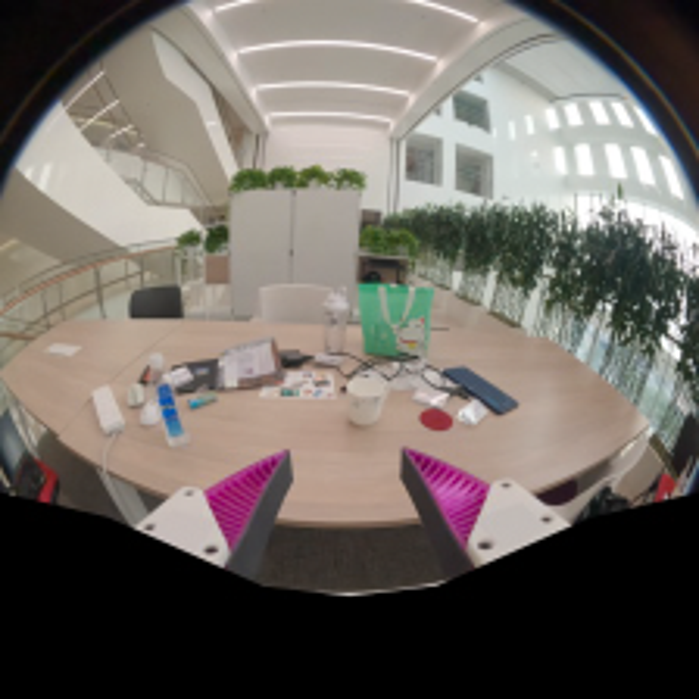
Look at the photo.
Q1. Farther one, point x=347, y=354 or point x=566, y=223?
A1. point x=566, y=223

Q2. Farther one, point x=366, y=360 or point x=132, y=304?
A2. point x=132, y=304

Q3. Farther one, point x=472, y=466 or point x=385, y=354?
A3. point x=385, y=354

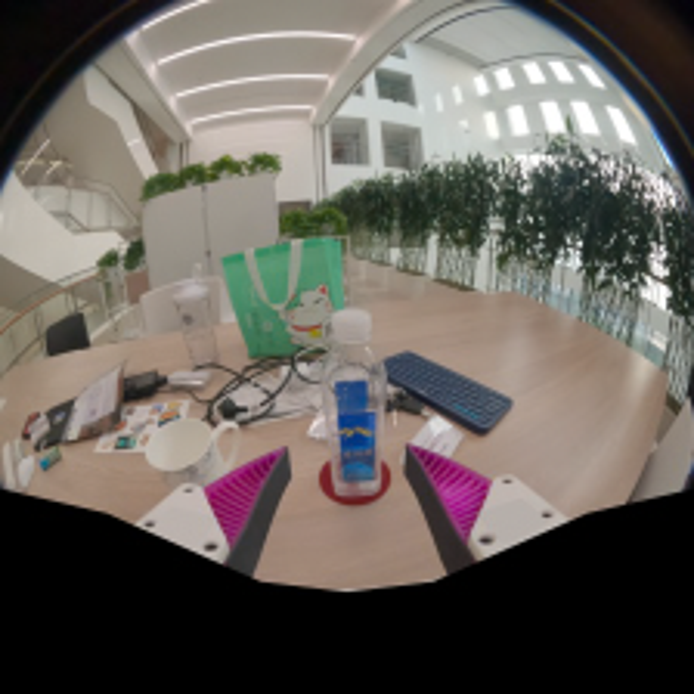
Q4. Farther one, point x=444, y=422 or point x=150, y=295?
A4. point x=150, y=295

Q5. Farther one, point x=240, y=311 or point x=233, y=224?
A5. point x=233, y=224

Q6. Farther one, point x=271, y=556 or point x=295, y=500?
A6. point x=295, y=500

